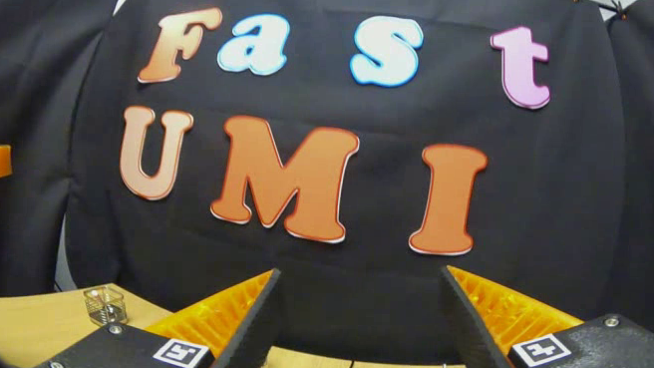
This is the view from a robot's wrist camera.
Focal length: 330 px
Query: What's the depth of the spot at pixel [155, 173] in this frame in centimetres? A rough figure will do. Answer in JSON.
Result: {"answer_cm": 73}
Query: Is the spot at pixel [165, 48] in excess of 100 centimeters from the lens? Answer in JSON.
Result: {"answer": false}
Query: How far do you reckon the spot at pixel [155, 173] is from the spot at pixel [539, 24] in centimetres? A rough figure will do. Answer in JSON.
Result: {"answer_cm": 106}
Query: Give an estimate of the distance between the spot at pixel [448, 103] and the spot at pixel [204, 358]. I need it in centimetres. A rough figure will do. Answer in JSON.
Result: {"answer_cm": 68}
Query: what depth is the spot at pixel [204, 358] at
I need it in centimetres. A rough figure will do. Answer in JSON.
Result: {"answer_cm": 7}
Query: Please report the distance between the lens and the spot at pixel [158, 95]. I need it in centimetres. A rough figure will do. Answer in JSON.
Result: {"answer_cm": 72}
